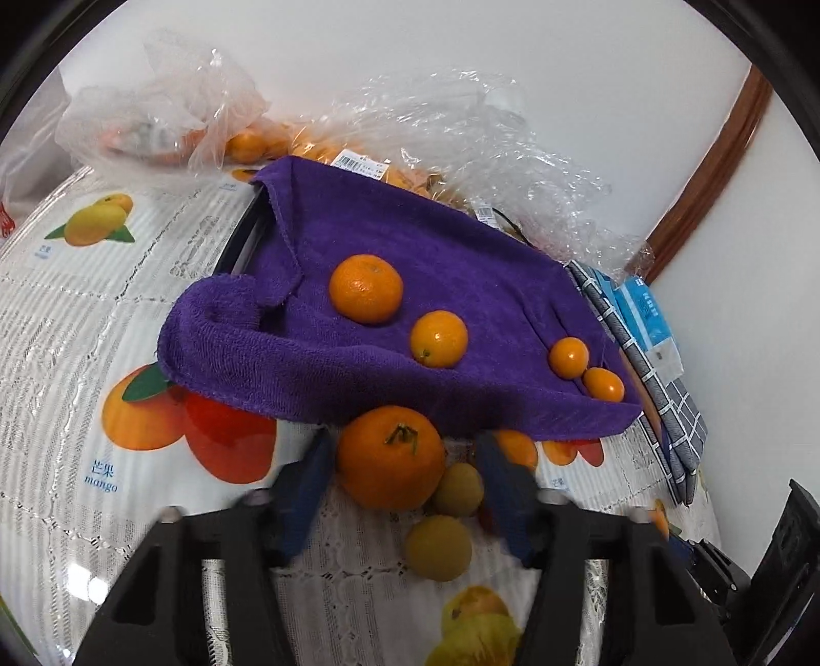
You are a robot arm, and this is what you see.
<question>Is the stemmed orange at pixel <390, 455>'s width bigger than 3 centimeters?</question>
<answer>yes</answer>
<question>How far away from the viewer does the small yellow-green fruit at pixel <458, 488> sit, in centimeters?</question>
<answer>12.3</answer>
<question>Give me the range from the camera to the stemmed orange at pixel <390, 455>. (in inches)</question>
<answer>4.1</answer>
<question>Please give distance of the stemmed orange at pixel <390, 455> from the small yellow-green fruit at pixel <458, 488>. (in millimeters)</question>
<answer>40</answer>
